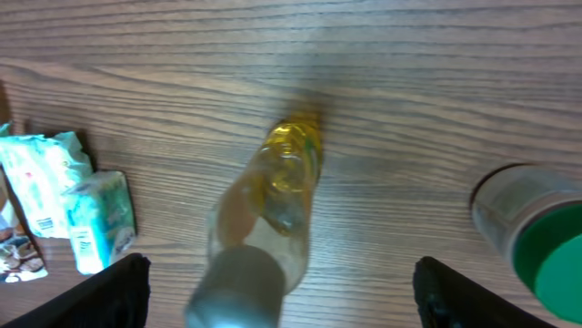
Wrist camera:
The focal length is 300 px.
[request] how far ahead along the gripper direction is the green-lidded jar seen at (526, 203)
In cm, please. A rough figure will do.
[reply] 8 centimetres.
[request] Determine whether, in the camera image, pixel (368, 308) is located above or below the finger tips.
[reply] Below.
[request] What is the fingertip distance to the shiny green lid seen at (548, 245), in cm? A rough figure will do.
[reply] 15 centimetres.
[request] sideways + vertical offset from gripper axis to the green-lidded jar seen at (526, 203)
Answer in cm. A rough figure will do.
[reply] Right by 15 centimetres, then down by 3 centimetres.
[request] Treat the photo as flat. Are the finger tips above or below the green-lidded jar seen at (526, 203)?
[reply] Below.
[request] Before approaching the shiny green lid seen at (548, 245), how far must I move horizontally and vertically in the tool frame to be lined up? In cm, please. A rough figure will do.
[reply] Right by 14 centimetres, then down by 3 centimetres.
